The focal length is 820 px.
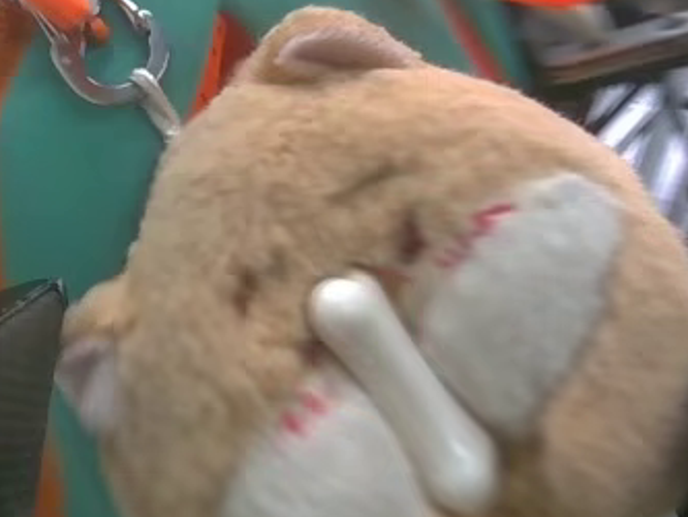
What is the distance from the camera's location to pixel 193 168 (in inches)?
3.88

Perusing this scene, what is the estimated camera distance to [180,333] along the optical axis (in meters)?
0.09

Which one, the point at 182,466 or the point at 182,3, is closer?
the point at 182,466

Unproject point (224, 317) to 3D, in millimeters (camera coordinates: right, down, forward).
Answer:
(-13, 6, 85)

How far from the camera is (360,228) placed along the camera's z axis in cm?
8.6

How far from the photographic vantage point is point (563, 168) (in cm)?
8.4

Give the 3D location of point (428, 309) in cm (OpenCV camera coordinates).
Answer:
(0.8, 0.5, 8.2)

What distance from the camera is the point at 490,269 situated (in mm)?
81

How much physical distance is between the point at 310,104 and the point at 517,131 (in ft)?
0.08

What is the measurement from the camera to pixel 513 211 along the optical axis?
0.270 feet

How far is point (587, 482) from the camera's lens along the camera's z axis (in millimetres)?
78

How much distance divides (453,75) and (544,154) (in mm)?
17

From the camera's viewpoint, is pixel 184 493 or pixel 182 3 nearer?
pixel 184 493

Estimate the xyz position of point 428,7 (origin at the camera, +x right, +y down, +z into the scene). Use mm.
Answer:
(16, -48, 159)

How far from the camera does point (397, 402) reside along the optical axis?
3.13 inches

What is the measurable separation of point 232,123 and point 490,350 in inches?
1.63

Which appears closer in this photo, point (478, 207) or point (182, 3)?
point (478, 207)

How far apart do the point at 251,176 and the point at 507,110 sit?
1.14 inches

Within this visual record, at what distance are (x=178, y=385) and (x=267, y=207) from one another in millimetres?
22

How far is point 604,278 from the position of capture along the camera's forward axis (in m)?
0.08
